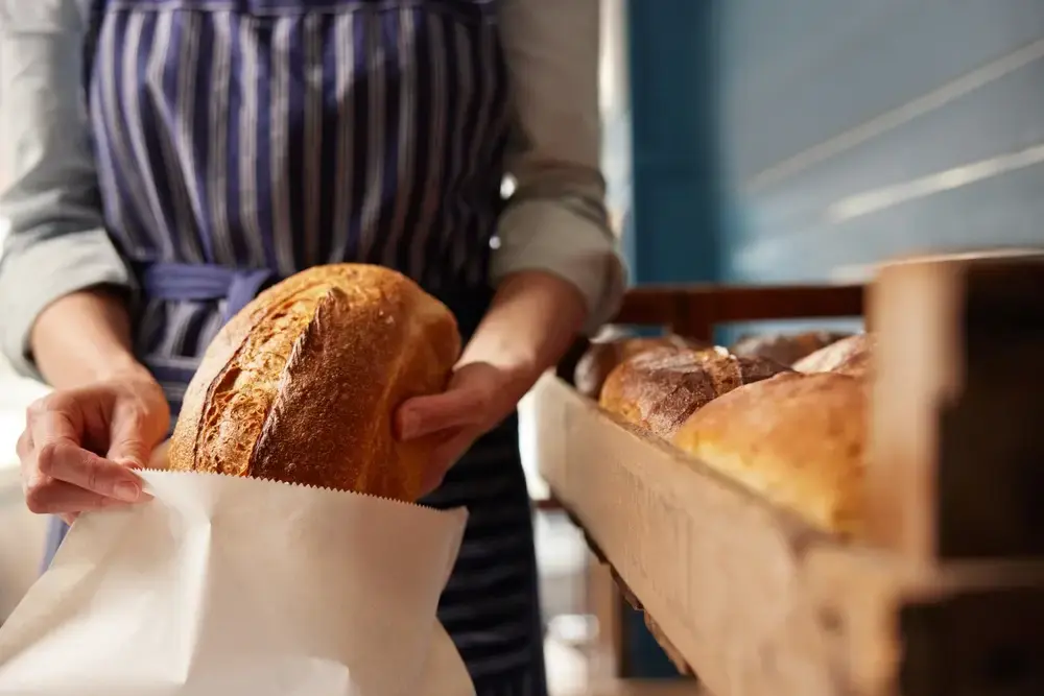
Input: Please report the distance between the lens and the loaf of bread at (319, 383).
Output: 82.1 cm
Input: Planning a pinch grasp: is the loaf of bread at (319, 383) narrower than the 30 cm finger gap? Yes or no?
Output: Yes
